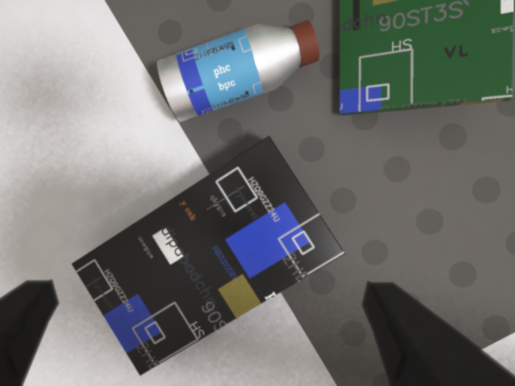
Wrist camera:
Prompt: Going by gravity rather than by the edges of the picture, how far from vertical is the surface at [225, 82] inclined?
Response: 57°

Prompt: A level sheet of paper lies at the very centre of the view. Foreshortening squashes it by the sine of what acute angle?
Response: 88°

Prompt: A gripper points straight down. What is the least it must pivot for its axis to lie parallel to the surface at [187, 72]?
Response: 87°

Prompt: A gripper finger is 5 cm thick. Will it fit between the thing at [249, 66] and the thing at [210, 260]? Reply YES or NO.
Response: NO

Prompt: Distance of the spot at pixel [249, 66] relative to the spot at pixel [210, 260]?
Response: 14 cm

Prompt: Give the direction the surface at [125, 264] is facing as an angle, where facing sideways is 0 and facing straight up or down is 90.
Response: 90°

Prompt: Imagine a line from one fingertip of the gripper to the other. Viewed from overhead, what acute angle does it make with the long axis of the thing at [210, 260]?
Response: 33°

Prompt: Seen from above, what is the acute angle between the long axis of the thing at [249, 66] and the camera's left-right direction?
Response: 18°

